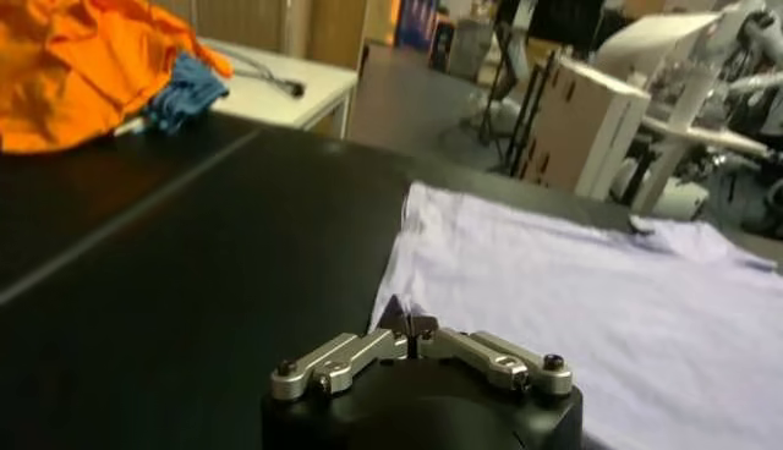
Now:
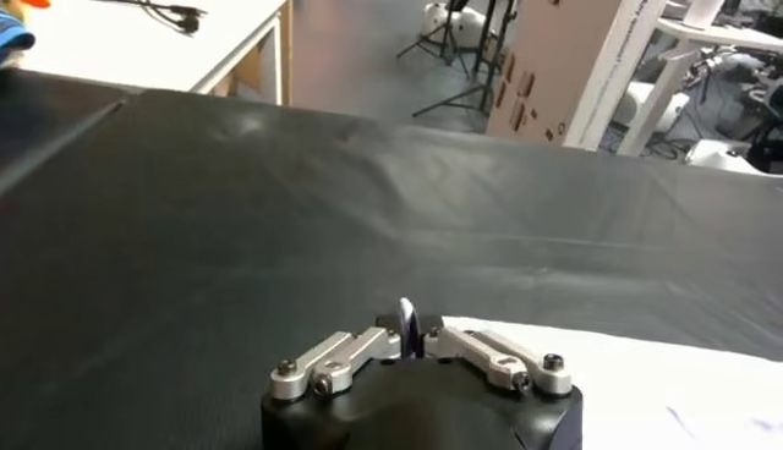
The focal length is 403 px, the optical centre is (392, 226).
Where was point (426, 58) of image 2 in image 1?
[465, 138]
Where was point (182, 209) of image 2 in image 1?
[299, 179]
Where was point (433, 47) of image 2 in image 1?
[472, 130]
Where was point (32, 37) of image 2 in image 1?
[228, 91]
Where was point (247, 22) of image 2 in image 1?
[329, 95]
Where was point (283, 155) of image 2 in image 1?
[351, 164]
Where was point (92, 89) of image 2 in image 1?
[246, 123]
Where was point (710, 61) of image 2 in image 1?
[715, 160]
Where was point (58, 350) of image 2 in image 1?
[253, 216]
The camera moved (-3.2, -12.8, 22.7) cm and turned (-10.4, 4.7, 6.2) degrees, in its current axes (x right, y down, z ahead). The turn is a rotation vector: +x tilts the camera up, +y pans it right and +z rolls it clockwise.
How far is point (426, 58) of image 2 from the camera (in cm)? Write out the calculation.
In image 1: (465, 138)
Lens distortion: small
Corrected for the turn = (465, 138) rotated by (10.4, -4.7, -6.2) degrees = (420, 53)
Shift in x = 420 − 426 = -6 px, too small to triangulate
Depth ≈ 326.5 cm
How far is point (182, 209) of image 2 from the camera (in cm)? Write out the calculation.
In image 1: (299, 179)
Lens distortion: small
Corrected for the turn = (299, 179) rotated by (10.4, -4.7, -6.2) degrees = (250, 113)
Shift in y = 113 − 209 = -96 px
Pixels from centre = 113 − 226 = -113 px
Depth = (focal length × move down − pixels from centre × move ahead) / shift = (403 × (-12.8) − (-113) × 22.7) / (-96) = (-5158.4 − (-2565.1)) / (-96) = -2593.3 / (-96) = 27.0 cm
